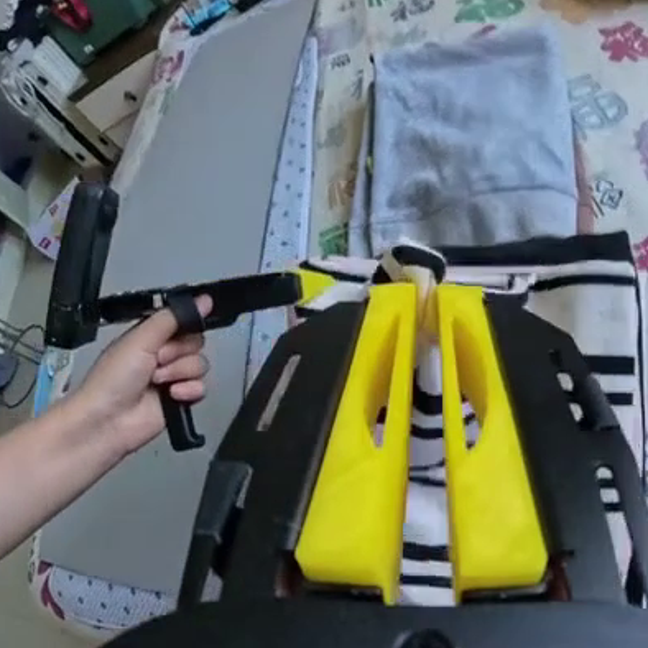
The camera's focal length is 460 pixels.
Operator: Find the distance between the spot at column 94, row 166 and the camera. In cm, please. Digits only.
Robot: 299.4
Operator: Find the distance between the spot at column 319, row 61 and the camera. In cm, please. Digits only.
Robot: 127.3
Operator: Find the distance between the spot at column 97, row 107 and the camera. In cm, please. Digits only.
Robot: 246.3
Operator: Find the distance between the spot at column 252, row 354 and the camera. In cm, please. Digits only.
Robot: 82.9
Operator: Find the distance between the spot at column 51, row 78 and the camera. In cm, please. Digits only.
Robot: 240.3
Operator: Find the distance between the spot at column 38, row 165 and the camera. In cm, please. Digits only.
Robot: 361.3
